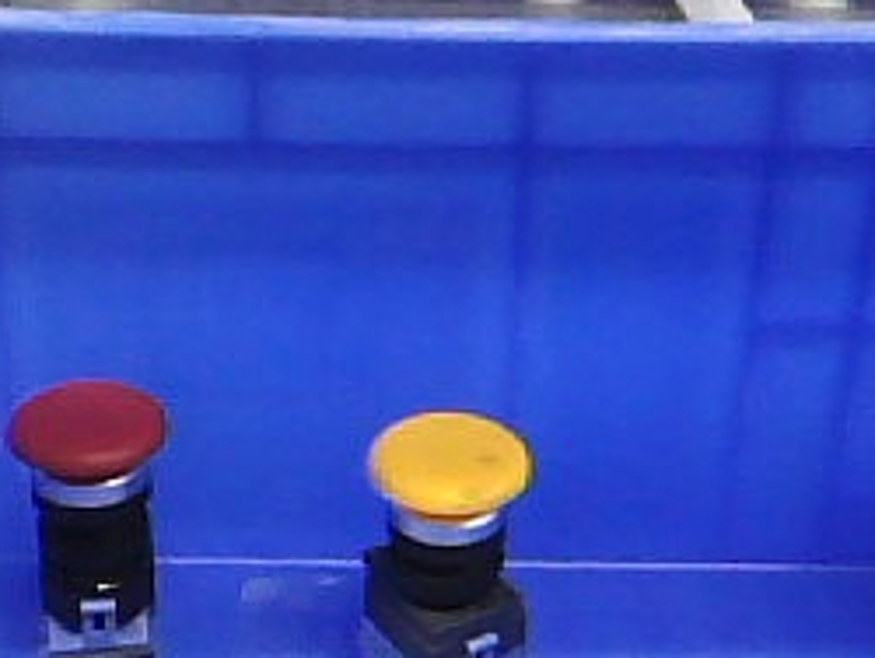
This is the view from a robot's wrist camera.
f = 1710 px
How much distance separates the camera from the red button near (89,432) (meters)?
About 0.405 m.

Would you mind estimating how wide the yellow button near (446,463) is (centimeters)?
About 3.8 cm.

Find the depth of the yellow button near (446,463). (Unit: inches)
About 15.5 in.

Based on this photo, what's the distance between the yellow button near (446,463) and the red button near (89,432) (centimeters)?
About 8.5 cm.

